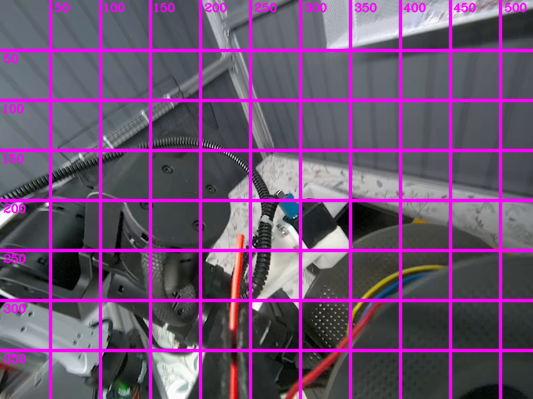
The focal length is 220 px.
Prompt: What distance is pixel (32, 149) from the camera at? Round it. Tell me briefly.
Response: Approximately 47 cm.

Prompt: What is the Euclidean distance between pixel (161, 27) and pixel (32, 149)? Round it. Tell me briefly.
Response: Approximately 46 cm.

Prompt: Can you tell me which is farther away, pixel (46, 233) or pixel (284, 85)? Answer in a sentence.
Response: I'd go with pixel (284, 85).

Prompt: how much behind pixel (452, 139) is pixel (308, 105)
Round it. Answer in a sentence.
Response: Pixel (308, 105) is 18 cm farther back.

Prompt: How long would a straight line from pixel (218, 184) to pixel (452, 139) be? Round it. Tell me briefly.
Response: Estimated: 60 cm.

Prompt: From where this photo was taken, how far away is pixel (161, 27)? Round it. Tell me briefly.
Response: Close to 60 cm.

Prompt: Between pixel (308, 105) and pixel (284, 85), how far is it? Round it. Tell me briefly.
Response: 10 cm or so.

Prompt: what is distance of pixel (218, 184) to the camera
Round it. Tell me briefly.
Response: Around 13 cm.

